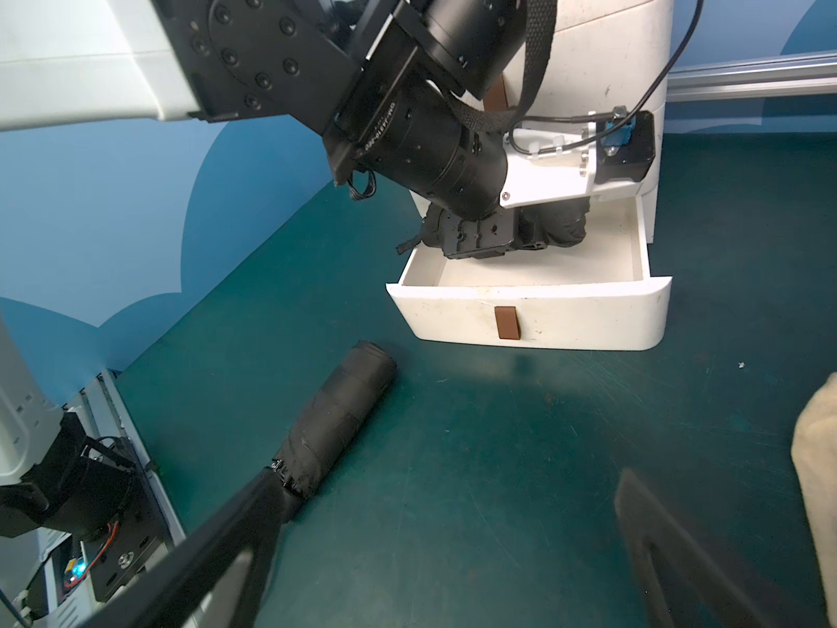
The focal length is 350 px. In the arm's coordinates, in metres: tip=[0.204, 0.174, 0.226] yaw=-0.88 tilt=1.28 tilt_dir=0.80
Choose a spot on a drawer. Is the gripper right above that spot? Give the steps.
Drawer: pixel (581, 321)
Going straight down, the gripper lands at: (548, 615)
Gap right in the image ≈ 0.074 m
Gap up in the image ≈ 0.190 m
Image right, in the arm's axes = (cos(yaw), sin(yaw)) = (cos(-0.88), sin(-0.88)) = (0.637, -0.771)
Image up, in the arm's axes = (-sin(yaw), cos(yaw)) = (0.771, 0.637)
Move = gap right * image right + gap up * image up = 0.074 * (0.637, -0.771) + 0.190 * (0.771, 0.637) = (0.194, 0.064) m
New position = tip + move = (0.204, 0.174) + (0.194, 0.064) = (0.398, 0.238) m
Length of the move = sqrt(0.194^2 + 0.064^2) = 0.204 m
Lined up (within 0.02 m)? 0.204 >= 0.02, so no
